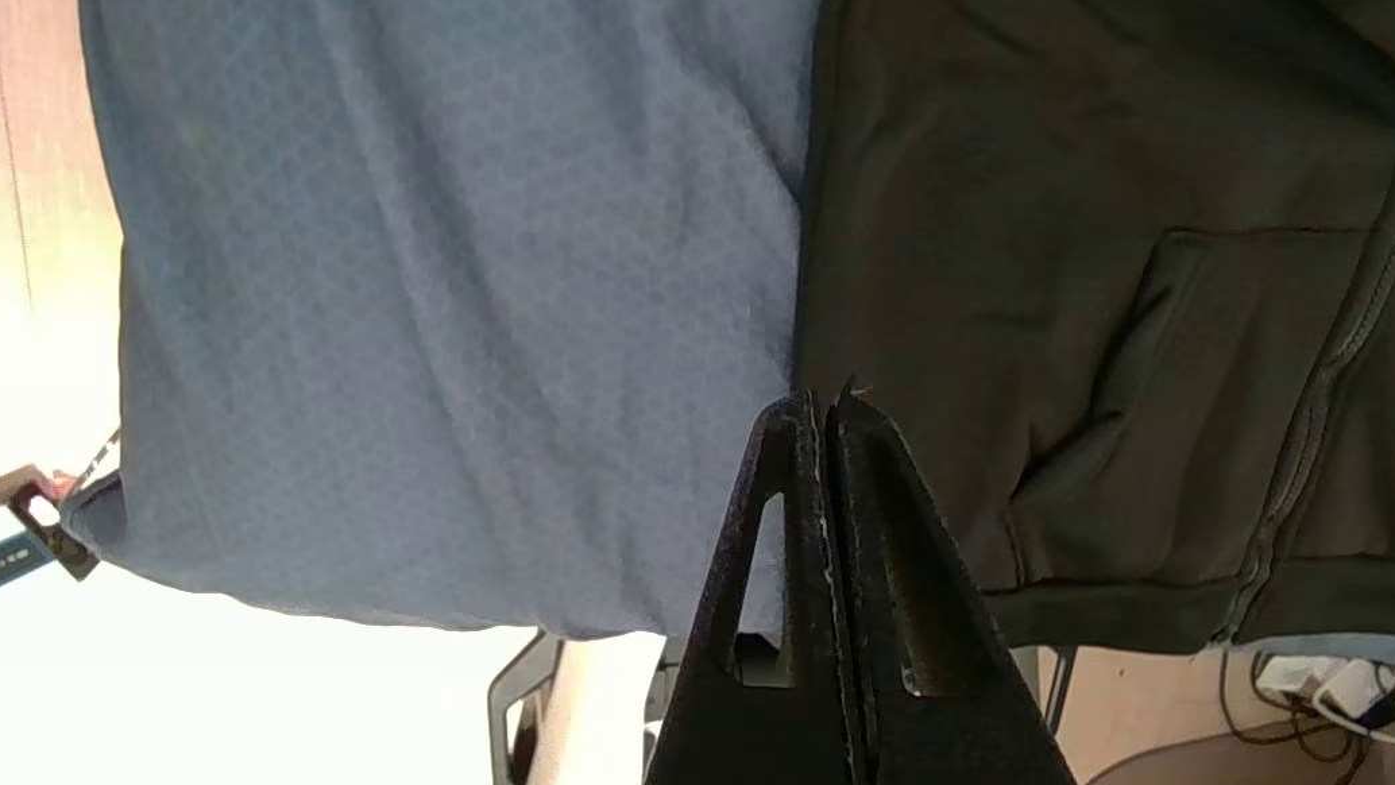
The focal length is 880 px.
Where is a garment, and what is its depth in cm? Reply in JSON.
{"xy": [452, 154], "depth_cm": 26.7}
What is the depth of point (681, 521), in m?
0.343
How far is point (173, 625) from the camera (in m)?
0.889
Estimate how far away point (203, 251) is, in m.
0.284
